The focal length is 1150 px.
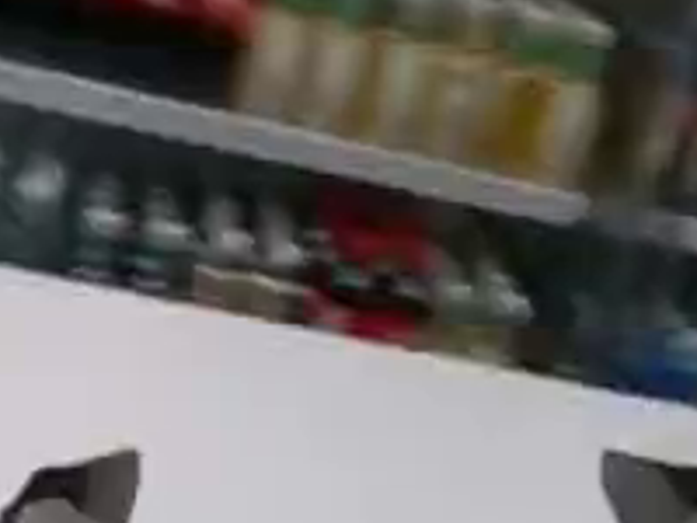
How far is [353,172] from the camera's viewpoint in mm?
1301

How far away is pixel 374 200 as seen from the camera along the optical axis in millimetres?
1501

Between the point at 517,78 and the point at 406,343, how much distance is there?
0.339 m

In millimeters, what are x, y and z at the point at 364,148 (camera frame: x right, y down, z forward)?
(16, -130, 1306)

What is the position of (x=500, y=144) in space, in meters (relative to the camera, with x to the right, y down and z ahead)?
(0.177, -0.139, 1.359)

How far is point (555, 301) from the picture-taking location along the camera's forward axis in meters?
1.417

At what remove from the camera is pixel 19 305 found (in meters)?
0.541

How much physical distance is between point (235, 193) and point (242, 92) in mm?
216

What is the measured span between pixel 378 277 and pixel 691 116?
396 mm

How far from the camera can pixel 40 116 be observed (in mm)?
1419

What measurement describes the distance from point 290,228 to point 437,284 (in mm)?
192

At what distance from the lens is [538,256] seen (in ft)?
4.880

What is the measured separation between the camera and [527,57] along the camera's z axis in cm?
133.8

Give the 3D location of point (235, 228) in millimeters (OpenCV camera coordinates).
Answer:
(-138, -42, 1392)

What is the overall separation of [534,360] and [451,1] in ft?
1.503

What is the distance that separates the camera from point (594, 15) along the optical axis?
56.55 inches

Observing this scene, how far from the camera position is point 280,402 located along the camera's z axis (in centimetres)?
52.3

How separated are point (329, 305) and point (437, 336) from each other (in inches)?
5.51
